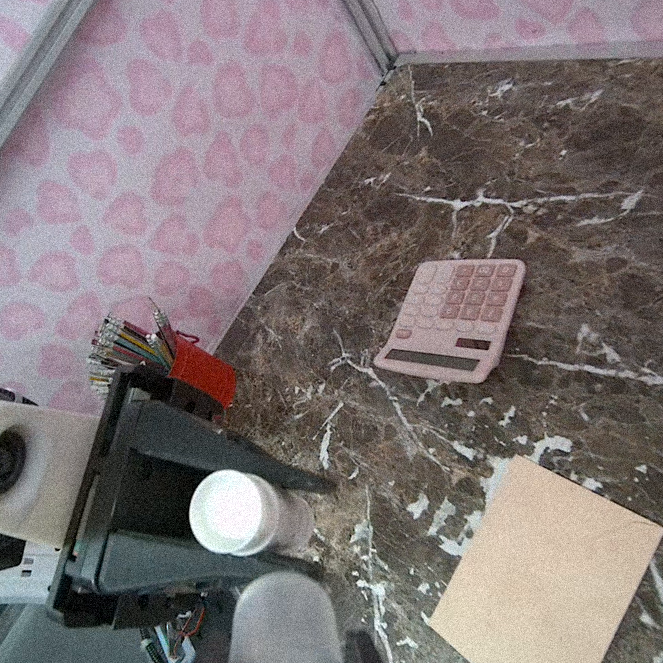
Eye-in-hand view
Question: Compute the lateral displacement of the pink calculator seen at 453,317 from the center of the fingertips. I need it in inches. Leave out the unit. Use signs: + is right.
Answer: +7.2

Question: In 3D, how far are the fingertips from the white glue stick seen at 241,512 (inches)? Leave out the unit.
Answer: 2.2

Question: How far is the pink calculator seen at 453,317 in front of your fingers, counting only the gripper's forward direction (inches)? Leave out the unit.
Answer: 15.0

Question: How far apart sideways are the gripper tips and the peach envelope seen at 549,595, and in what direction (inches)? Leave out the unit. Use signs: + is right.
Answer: +8.3

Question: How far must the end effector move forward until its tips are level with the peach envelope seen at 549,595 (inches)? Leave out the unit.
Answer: 7.0

